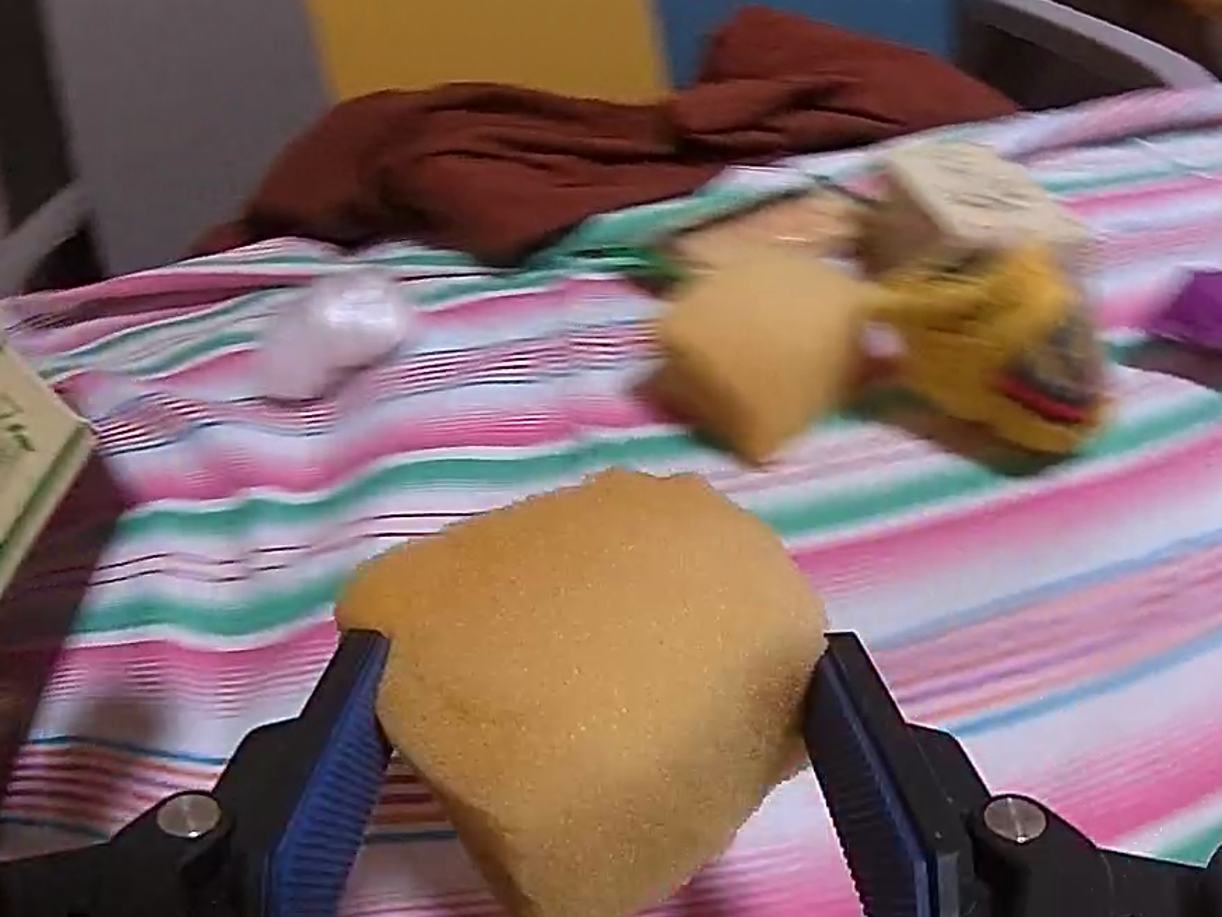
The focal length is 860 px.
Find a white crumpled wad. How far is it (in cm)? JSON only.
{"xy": [337, 322], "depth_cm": 33.3}
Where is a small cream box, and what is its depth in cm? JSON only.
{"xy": [965, 197], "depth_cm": 28.5}
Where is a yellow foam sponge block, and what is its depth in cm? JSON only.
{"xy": [587, 685], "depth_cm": 10.3}
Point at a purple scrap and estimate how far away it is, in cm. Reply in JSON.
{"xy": [1219, 311], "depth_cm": 24.3}
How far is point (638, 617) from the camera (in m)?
0.111
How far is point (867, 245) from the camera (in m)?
0.357
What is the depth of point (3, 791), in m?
0.193
